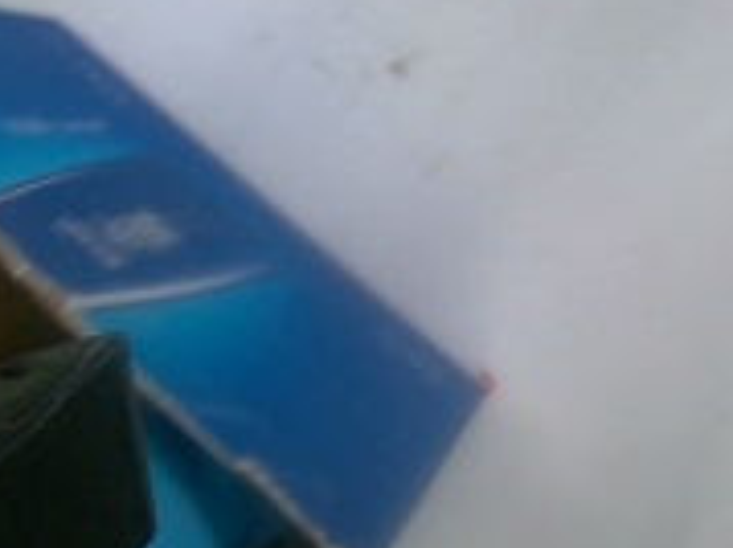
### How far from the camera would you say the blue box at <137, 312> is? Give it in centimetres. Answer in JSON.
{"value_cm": 25.9}

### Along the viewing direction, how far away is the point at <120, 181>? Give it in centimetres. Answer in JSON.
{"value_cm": 31.8}

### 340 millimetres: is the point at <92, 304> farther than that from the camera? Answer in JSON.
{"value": false}

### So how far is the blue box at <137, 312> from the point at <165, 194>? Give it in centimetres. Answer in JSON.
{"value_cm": 8.4}

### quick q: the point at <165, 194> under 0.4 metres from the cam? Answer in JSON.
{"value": true}

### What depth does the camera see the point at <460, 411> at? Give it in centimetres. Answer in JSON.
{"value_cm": 35.0}

